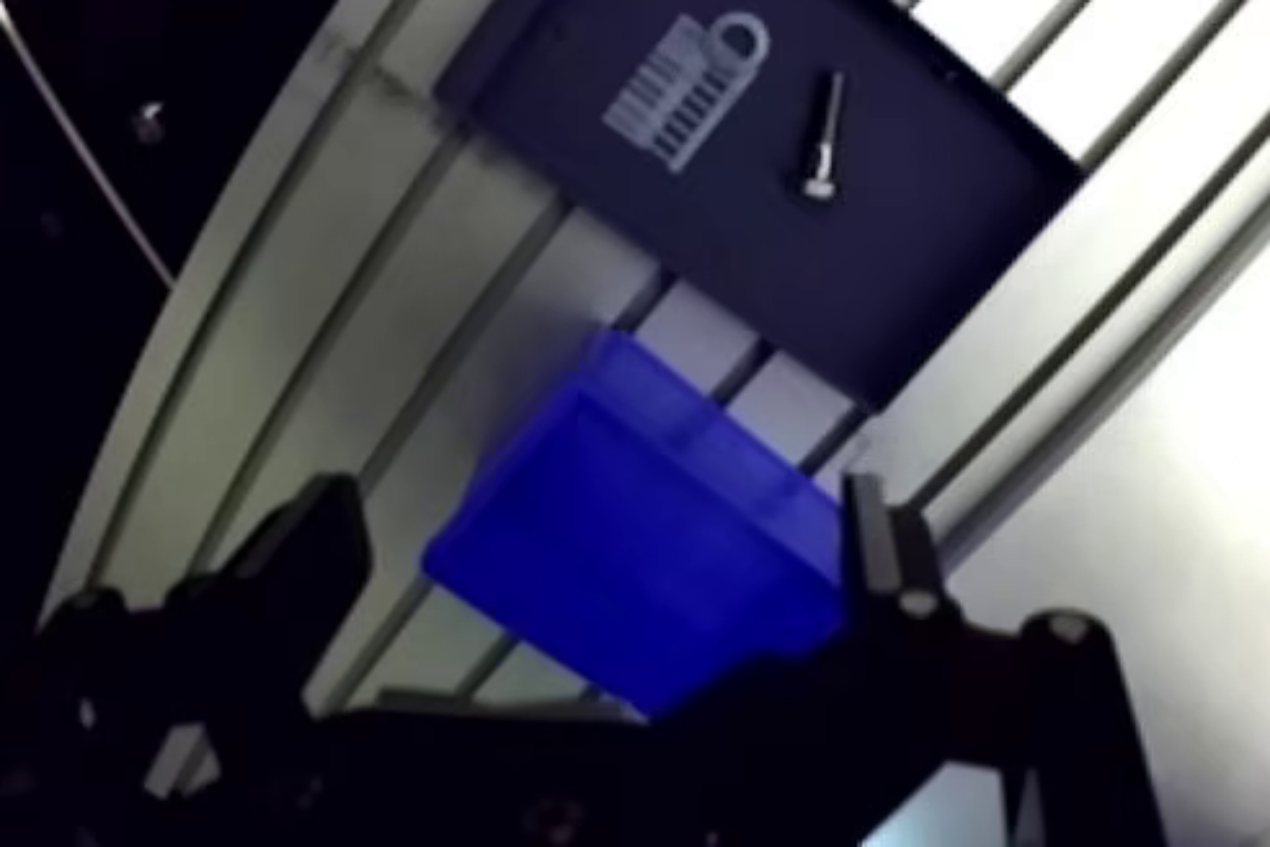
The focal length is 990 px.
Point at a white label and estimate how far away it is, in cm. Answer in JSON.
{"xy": [690, 78], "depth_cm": 35.3}
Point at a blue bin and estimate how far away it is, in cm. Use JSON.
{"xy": [636, 546], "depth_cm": 43.5}
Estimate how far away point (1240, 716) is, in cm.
48.9
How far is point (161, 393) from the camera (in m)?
0.40
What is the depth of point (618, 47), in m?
0.35
